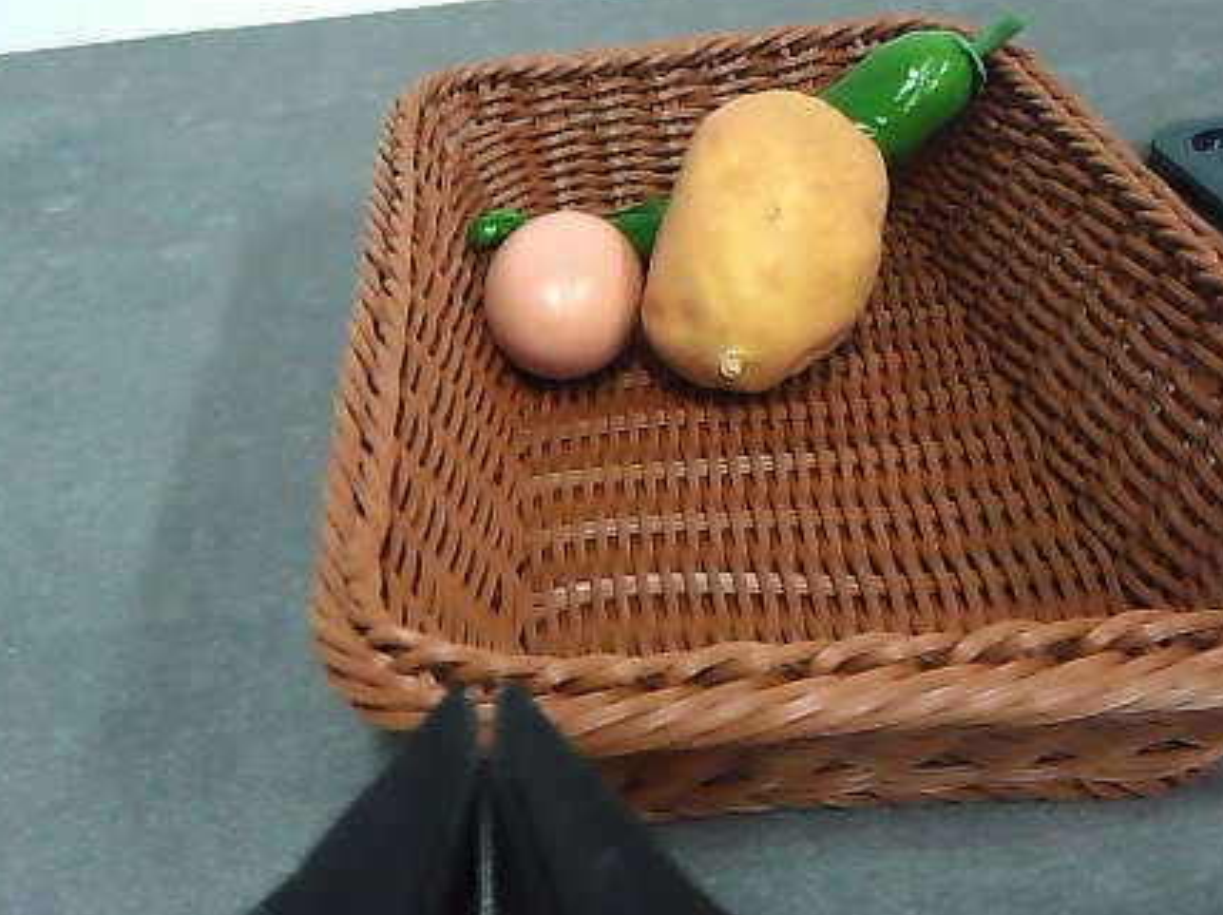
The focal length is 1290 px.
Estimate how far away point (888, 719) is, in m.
0.19
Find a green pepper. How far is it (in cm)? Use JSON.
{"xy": [899, 84], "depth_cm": 38.6}
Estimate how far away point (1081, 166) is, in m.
0.33
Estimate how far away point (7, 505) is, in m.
0.36
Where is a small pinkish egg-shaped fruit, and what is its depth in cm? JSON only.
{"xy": [565, 295], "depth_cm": 33.6}
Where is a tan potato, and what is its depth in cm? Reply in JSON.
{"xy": [765, 243], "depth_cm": 31.0}
